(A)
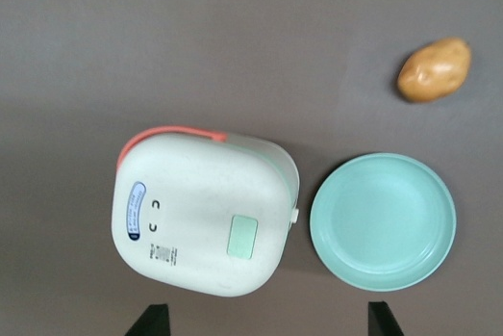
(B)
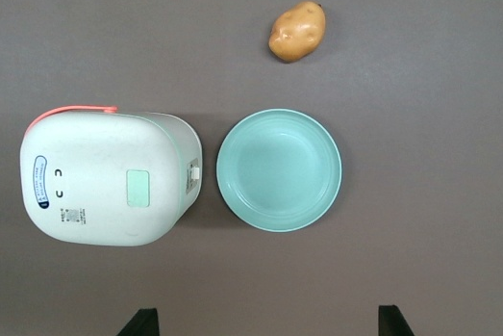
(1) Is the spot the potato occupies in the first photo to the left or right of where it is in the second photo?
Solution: right
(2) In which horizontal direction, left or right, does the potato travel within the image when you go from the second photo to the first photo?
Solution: right
